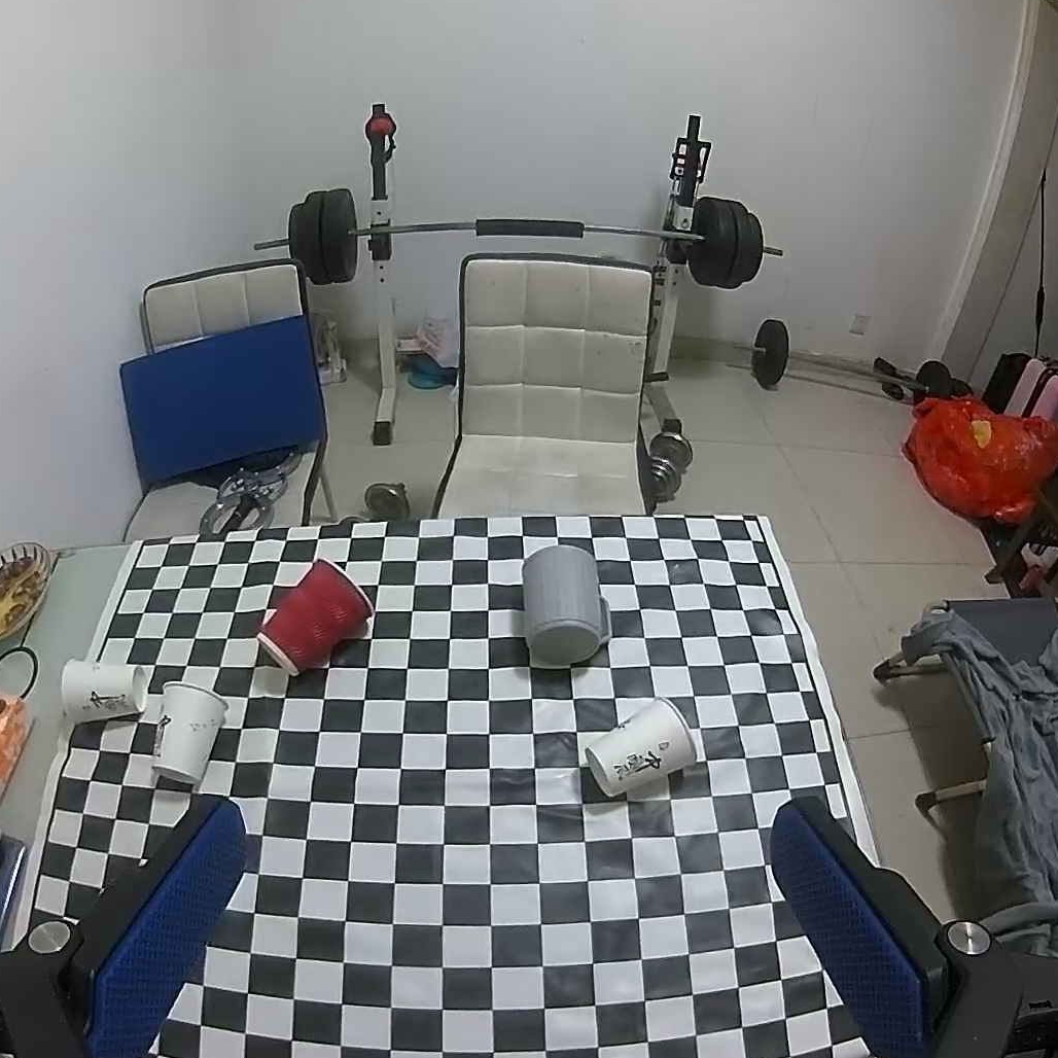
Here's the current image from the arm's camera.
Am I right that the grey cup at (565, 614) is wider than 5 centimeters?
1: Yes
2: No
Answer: 1
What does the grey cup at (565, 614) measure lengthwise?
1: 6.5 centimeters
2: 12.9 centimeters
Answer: 2
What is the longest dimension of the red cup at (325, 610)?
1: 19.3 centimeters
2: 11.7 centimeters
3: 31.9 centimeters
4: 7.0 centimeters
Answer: 2
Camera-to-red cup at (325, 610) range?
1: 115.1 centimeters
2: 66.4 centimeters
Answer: 2
